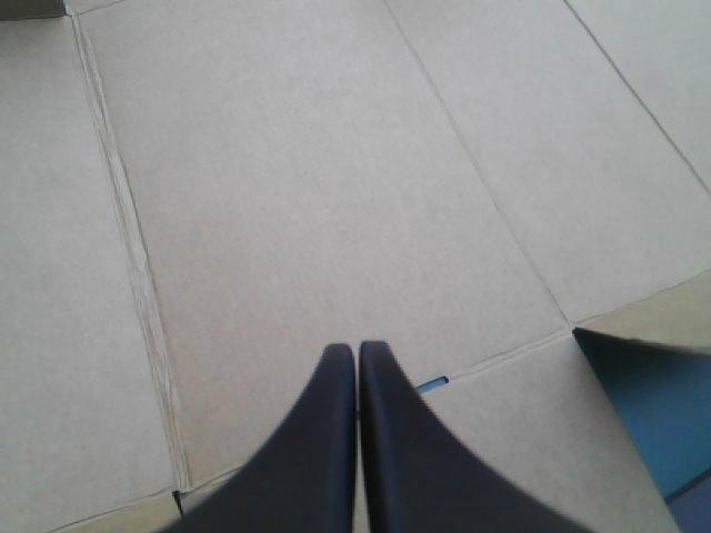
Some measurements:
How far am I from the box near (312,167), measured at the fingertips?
191 mm
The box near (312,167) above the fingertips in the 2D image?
yes
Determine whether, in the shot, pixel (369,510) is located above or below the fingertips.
below
